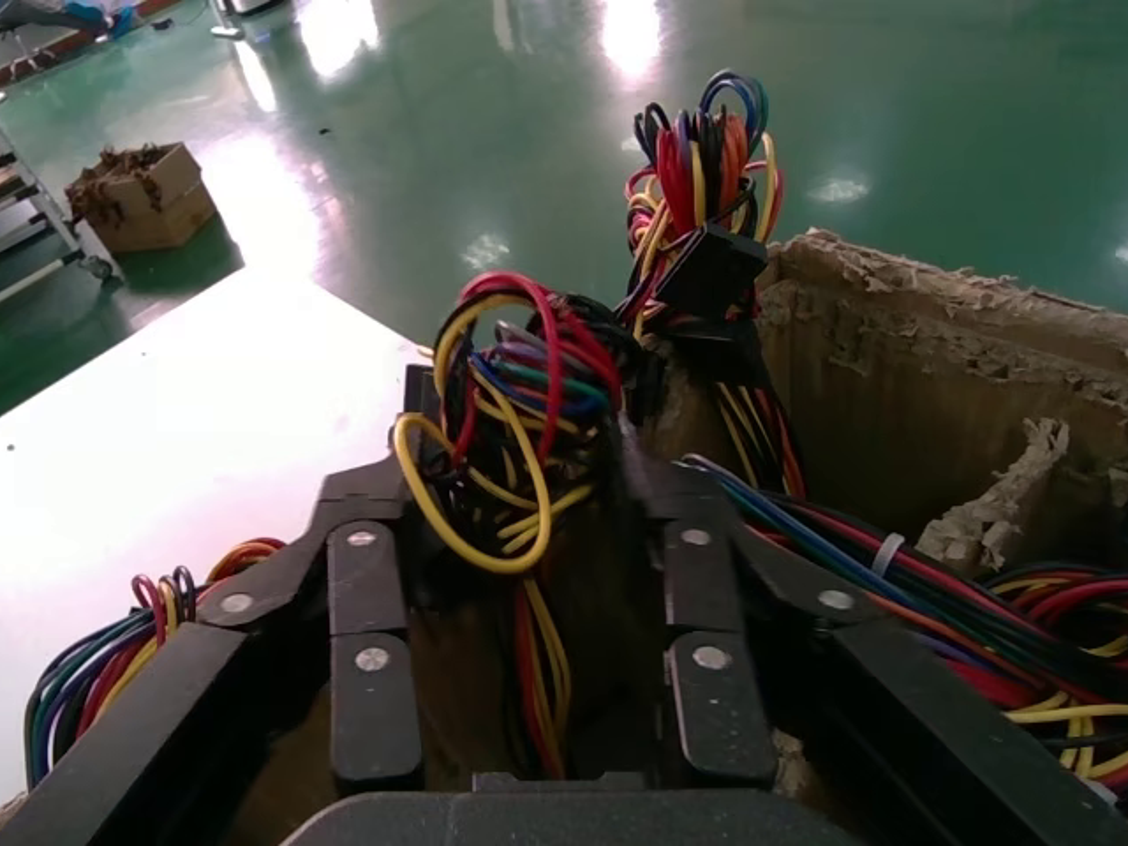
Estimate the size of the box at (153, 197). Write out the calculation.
Actual size ≈ 44.3 cm
Edge pixels: (71, 206), (207, 192)
Size in the image = √((207 - 71)² + (206 - 192)²) = 137 px
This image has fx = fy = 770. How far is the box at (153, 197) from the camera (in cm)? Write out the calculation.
Distance = focal length · actual size / size in the image = 770 · 44.3 / 137 = 249.0 cm
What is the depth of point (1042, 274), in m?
1.427
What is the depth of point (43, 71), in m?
5.556
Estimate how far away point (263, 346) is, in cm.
77.5
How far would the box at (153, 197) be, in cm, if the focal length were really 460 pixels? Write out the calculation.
Distance = focal length · actual size / size in the image = 460 · 44.3 / 137 = 148.7 cm
